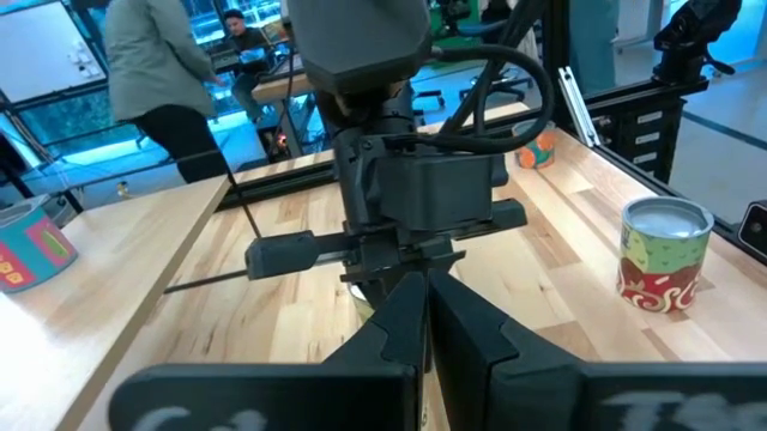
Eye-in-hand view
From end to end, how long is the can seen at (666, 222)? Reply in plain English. 10.4 centimetres end to end.
